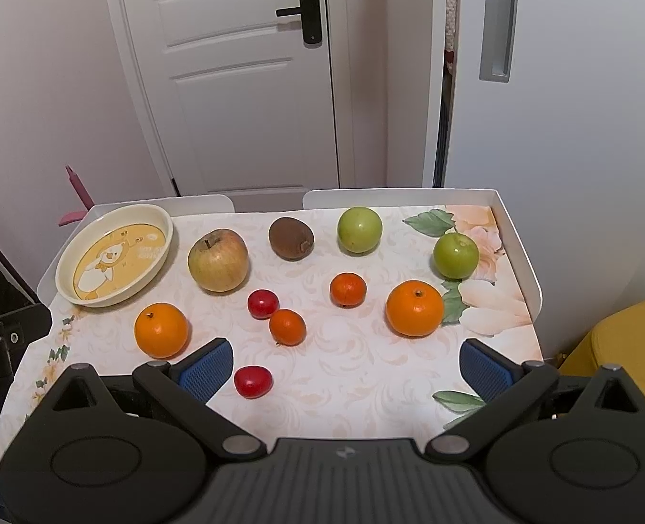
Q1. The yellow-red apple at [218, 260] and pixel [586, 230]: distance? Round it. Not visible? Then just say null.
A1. The real-world distance between the yellow-red apple at [218, 260] and pixel [586, 230] is approximately 67 centimetres.

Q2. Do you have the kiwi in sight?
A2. Yep.

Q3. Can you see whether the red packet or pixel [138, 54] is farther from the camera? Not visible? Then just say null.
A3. null

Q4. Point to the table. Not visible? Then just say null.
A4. [521, 250]

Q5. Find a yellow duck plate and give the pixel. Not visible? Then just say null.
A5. [116, 262]

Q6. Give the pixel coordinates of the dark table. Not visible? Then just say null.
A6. null

